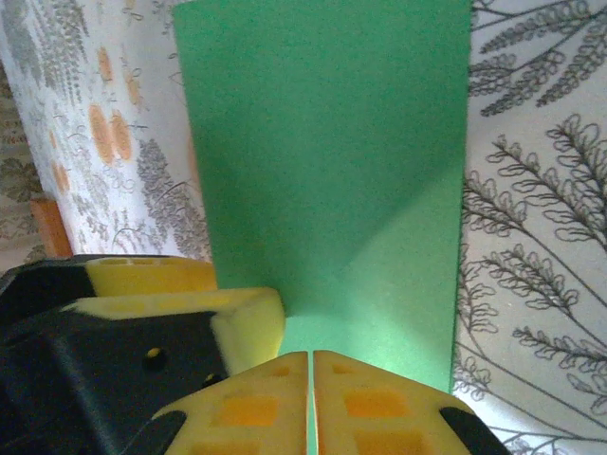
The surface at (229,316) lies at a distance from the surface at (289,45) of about 7.6cm.
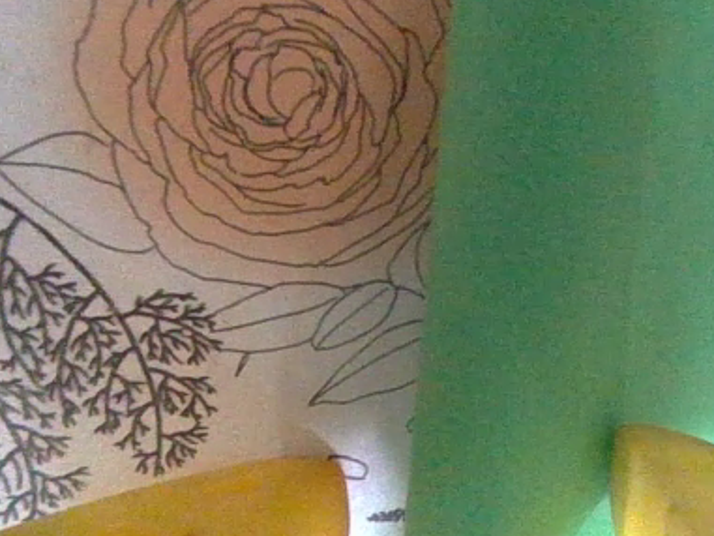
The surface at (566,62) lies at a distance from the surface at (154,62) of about 4.0cm.
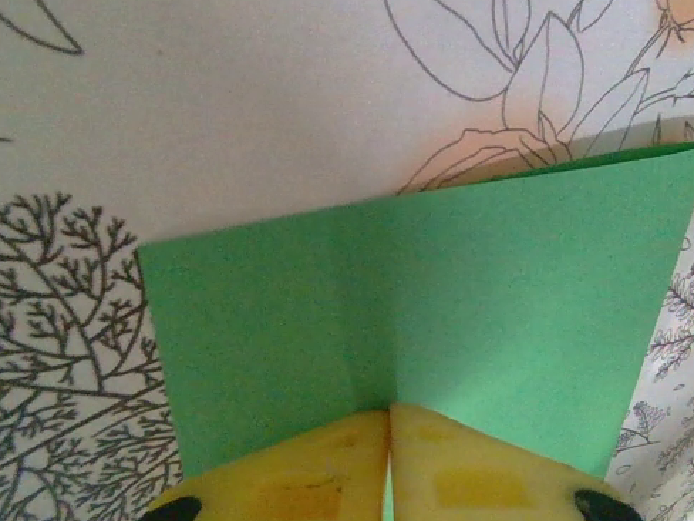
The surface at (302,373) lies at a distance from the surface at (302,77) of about 4.1cm.
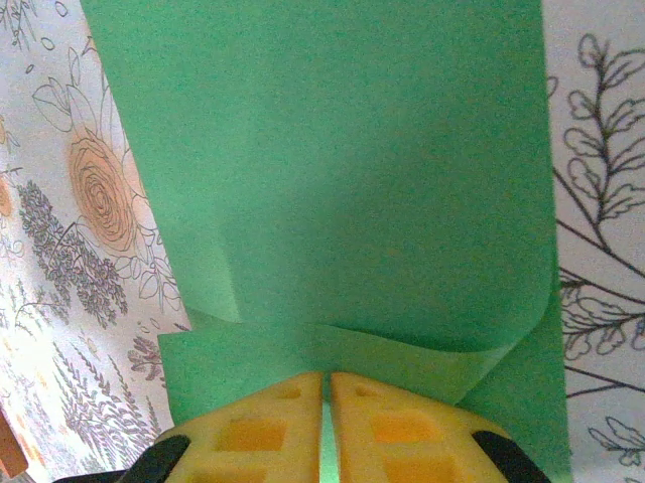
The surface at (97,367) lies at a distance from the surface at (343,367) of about 15.8cm.
